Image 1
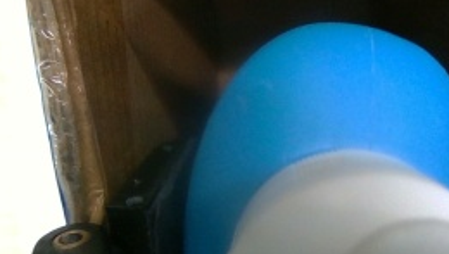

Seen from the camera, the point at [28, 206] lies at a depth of 11 in.
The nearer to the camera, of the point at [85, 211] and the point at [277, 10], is the point at [85, 211].
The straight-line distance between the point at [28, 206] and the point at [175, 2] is 9 in.
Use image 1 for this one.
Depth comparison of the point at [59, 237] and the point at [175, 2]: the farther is the point at [175, 2].
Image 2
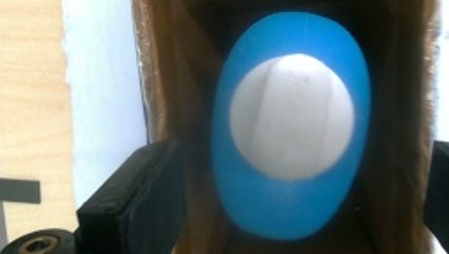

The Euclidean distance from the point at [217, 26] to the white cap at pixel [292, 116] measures 6 in.
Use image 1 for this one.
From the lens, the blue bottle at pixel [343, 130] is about 3 in away.
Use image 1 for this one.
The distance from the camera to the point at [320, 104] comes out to 3 in.
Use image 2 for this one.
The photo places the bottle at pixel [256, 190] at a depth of 5 in.
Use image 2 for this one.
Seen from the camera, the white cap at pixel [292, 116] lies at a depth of 4 in.
